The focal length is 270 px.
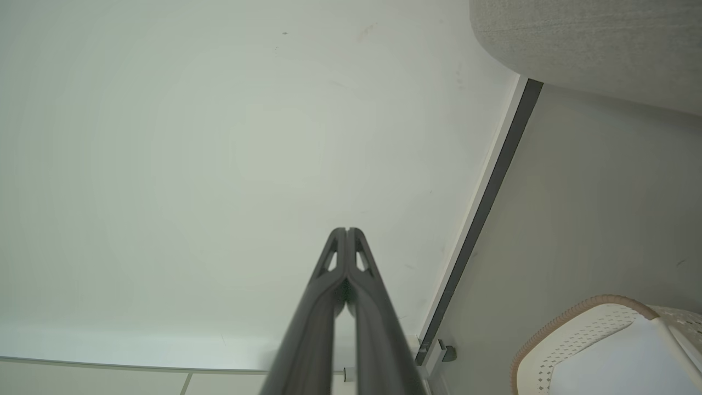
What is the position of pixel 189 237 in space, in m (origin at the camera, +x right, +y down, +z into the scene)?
(-0.467, 0.054, 0.773)

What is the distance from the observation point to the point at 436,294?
3.171 feet

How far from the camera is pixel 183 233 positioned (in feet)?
2.511

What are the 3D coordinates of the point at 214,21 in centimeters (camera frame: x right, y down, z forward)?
(-26.5, -38.4, 50.8)

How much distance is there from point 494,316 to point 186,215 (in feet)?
2.959

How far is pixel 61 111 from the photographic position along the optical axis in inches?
22.32

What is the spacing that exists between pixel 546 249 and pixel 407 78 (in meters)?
0.492

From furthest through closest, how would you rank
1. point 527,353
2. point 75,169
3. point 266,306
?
point 266,306
point 75,169
point 527,353

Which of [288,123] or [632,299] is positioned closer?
[632,299]

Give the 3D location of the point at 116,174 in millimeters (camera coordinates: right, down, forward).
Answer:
(-587, -112, 657)

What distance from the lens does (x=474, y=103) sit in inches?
24.67

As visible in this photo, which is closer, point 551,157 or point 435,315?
point 551,157

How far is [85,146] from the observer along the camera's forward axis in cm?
61.2

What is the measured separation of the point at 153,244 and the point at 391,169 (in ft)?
2.353

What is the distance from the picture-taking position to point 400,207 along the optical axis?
0.767 m

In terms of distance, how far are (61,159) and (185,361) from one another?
31.96 inches

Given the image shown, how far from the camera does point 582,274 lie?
502mm

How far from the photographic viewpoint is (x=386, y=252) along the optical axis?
33.65 inches

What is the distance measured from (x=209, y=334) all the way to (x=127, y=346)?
0.334m

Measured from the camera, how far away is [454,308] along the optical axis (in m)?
0.959

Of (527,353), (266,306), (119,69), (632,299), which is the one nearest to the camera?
(632,299)

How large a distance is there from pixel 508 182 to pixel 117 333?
142.5cm

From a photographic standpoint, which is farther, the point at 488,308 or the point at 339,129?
the point at 488,308
